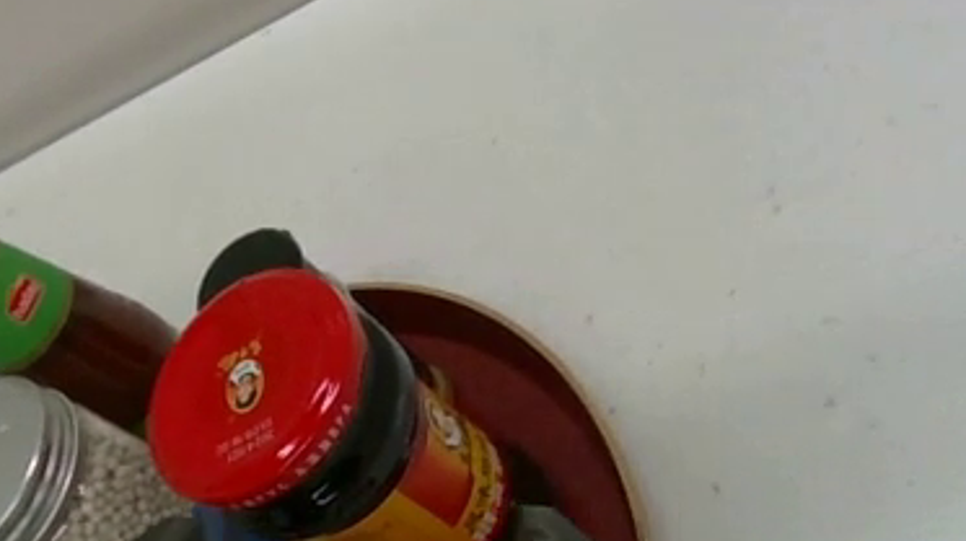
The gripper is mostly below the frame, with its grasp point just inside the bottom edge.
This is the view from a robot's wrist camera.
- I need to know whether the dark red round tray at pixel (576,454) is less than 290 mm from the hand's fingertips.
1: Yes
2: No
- 1
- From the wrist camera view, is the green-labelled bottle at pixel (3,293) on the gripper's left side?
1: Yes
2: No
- 1
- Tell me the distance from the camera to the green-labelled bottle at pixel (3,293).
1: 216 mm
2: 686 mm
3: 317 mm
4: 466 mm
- 3
